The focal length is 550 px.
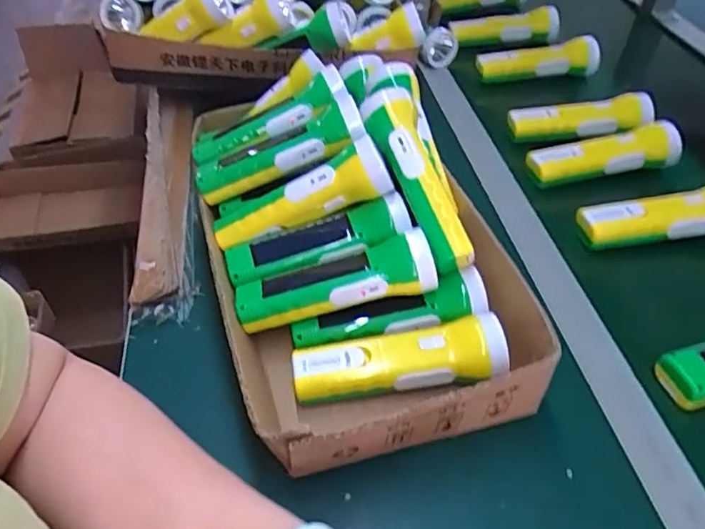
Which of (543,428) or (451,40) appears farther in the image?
(451,40)

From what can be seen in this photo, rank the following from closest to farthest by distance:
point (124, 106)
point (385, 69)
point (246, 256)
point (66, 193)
point (246, 256) < point (385, 69) < point (66, 193) < point (124, 106)

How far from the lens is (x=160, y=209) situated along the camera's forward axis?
0.584 meters

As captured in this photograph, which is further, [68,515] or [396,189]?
[396,189]

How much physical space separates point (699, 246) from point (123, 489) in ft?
1.982

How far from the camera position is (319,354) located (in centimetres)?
44.1

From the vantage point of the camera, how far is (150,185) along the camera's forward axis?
24.01 inches

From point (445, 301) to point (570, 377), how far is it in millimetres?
112

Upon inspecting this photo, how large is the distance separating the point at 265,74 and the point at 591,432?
0.558m

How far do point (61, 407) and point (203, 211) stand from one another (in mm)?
250

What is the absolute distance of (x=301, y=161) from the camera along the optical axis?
0.513 meters

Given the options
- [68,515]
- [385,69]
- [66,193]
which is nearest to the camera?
[68,515]

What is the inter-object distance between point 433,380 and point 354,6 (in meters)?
0.562

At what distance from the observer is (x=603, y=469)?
1.368ft

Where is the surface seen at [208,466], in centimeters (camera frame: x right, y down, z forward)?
(-8.0, 11.2, 30.2)

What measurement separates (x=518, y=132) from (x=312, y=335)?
436mm

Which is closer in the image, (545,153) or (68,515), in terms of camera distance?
(68,515)

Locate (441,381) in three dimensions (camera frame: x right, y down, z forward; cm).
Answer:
(6.8, 9.1, 44.0)

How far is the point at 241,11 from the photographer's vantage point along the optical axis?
734mm

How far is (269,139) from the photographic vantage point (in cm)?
53.5

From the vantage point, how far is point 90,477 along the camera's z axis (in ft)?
0.937

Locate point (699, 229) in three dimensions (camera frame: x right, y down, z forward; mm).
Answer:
(358, -36, 607)

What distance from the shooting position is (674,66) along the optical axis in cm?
107.3
